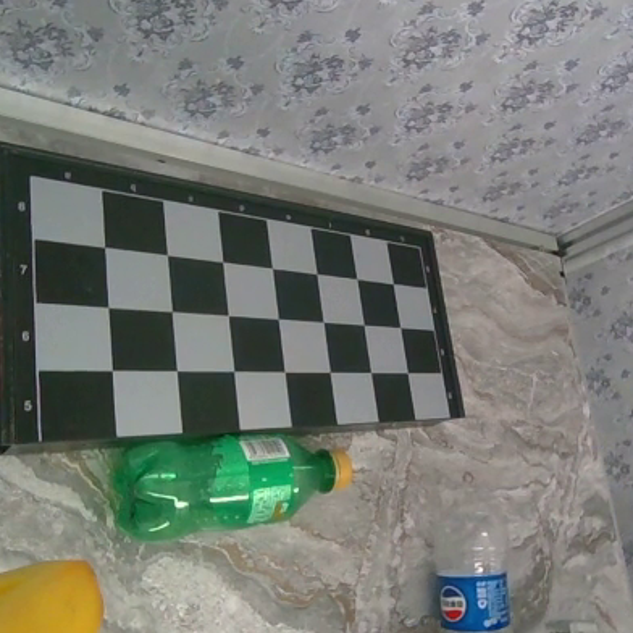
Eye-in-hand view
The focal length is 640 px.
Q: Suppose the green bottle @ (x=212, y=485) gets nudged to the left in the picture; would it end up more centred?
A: no
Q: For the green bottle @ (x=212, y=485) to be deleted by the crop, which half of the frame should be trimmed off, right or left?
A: left
